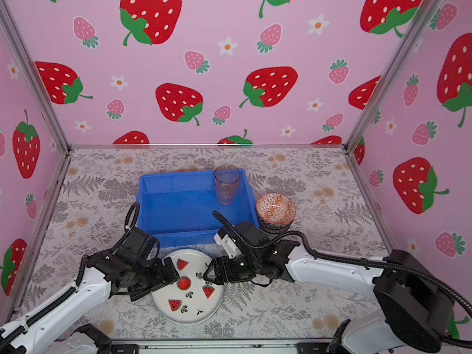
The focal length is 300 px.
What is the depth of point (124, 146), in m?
1.277
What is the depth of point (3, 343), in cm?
41.1
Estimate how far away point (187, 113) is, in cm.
115.7
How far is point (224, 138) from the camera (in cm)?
125.1
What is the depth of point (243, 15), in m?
0.888
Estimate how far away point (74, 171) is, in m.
1.168
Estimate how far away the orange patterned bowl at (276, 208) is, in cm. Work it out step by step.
Actual span ≈ 11.9 cm
Endpoints: (256, 208), (296, 208)
Apparent span = 296 - 256 = 40 px
Distance = focal length · actual span / apparent span = 300 · 11.9 / 40 = 89.2 cm
